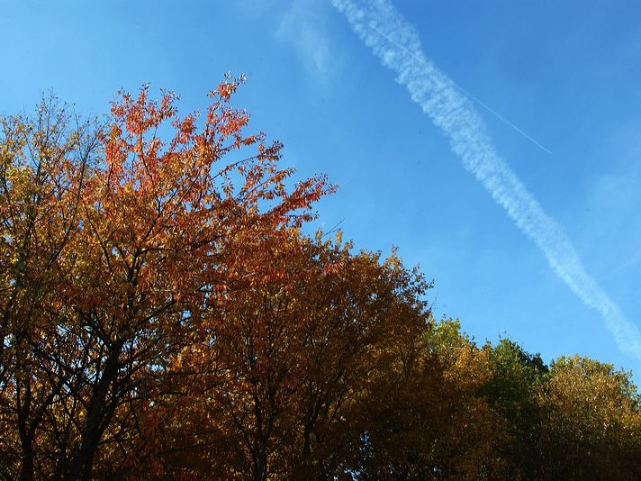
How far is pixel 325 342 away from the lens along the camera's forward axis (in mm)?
19532

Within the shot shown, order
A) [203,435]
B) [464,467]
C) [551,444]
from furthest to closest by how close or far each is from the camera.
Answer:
[551,444]
[464,467]
[203,435]

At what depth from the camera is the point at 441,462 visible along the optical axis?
1032 inches

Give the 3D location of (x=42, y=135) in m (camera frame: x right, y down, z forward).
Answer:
(-6.74, -2.54, 12.56)

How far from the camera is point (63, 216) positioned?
39.5 feet

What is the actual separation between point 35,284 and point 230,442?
11635 millimetres

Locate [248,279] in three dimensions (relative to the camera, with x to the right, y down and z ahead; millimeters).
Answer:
(-1690, 926, 12241)

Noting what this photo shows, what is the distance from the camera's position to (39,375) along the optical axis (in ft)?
39.3

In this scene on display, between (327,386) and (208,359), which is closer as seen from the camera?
(208,359)

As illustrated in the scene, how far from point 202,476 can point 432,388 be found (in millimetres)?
10225

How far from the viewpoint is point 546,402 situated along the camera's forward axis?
36.4m

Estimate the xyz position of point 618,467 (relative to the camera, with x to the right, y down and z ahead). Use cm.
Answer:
(1754, 1341, 3070)

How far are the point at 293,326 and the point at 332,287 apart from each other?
11.3 ft

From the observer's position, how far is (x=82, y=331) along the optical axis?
1219 centimetres

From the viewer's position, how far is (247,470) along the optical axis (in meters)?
19.4

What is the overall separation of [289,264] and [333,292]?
5387 mm

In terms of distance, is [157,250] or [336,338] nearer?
[157,250]

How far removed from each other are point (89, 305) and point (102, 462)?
806 cm

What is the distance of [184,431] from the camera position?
1626 cm

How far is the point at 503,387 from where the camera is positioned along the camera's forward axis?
37.4 metres

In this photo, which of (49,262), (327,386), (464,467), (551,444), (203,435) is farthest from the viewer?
(551,444)

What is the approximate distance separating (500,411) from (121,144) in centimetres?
3164
